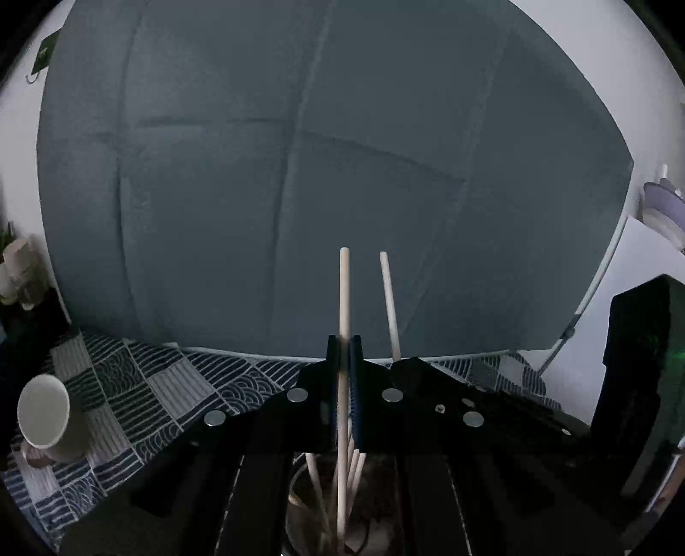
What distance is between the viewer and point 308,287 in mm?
322

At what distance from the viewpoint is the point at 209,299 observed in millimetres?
308

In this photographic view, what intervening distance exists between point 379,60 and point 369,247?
21.3 centimetres

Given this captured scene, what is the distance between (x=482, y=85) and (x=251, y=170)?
283mm

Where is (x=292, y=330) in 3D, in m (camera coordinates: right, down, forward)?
(-0.069, 0.072, 0.359)

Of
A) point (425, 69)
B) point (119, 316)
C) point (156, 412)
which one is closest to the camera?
point (425, 69)

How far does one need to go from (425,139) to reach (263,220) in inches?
7.66

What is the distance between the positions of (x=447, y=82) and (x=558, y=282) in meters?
0.476

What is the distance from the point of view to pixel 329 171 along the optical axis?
248mm

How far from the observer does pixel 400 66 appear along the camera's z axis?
0.649 ft

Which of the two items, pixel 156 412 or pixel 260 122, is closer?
pixel 260 122

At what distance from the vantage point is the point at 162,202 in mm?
229

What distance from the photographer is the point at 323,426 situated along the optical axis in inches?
2.82

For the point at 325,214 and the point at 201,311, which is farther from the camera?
the point at 201,311

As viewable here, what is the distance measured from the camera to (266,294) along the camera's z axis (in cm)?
31.7

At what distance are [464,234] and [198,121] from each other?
33.9 cm

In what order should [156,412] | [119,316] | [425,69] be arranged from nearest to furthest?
[425,69] → [156,412] → [119,316]

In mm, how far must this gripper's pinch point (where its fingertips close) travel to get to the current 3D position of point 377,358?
321

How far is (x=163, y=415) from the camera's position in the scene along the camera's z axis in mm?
245

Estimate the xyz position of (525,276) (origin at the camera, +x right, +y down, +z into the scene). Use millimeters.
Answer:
(333, -5, 391)

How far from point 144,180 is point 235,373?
0.283m

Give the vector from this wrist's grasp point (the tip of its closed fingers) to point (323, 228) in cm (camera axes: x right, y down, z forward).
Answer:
(-1.9, -8.9, 15.1)

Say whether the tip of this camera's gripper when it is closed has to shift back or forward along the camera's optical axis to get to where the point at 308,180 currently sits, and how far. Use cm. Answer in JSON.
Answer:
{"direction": "forward", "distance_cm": 12.0}

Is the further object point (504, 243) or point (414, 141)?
point (504, 243)

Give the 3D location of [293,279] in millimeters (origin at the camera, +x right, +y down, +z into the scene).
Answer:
(-58, 1, 312)

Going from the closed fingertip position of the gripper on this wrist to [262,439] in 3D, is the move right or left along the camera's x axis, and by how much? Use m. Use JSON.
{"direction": "left", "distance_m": 0.022}

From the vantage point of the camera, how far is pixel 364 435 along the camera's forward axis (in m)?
0.068
